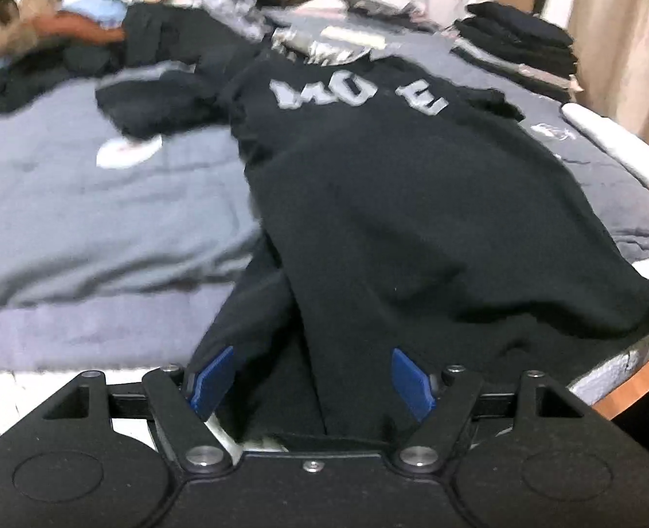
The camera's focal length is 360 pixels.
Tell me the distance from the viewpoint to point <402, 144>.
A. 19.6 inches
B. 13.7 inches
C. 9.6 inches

B.

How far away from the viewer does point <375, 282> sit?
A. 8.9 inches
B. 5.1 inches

A.

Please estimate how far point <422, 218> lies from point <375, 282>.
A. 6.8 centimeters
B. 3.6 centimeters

A.

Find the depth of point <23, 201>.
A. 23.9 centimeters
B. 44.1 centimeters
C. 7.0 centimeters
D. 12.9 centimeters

A.

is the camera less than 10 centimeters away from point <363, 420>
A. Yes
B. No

B.

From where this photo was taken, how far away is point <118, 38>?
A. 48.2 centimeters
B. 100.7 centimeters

A.

